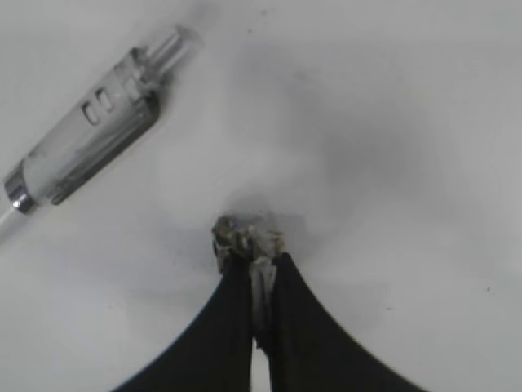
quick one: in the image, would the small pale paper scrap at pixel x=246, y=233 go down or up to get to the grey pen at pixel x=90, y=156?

up

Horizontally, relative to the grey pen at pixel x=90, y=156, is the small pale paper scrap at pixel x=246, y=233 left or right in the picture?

right

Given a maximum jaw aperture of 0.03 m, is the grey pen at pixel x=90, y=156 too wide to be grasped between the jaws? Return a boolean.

false

